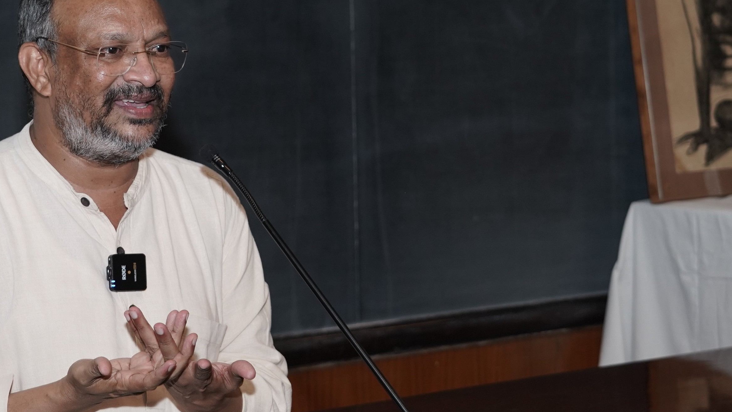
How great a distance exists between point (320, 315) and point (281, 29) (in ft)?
3.11

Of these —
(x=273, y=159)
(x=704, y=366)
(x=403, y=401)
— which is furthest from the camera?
(x=273, y=159)

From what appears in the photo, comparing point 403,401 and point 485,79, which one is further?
point 485,79

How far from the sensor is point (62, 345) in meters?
1.87

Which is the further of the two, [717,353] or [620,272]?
[620,272]

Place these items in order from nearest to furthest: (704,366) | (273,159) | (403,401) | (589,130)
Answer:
(403,401)
(704,366)
(273,159)
(589,130)

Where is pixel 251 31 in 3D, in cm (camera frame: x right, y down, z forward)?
(-37, -56, 384)

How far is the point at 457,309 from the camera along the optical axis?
4.42 m

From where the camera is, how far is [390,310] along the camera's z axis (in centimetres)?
423

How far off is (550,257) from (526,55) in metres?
0.77

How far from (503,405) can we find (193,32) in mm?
1726

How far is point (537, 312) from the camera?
4604 mm

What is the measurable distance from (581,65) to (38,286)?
10.3 ft

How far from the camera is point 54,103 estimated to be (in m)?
1.96

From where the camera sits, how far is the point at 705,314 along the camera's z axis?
432cm

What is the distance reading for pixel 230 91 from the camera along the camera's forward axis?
381cm

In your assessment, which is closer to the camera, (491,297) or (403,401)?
(403,401)

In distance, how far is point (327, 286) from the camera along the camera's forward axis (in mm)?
4061

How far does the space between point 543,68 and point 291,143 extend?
3.71 ft

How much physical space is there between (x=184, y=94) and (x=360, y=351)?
2.22 m

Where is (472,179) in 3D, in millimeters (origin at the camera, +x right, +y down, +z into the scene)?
(387, -96, 4407)

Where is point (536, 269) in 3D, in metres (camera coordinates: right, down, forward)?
(0.64, 0.24, 4.61)

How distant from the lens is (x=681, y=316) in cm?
440
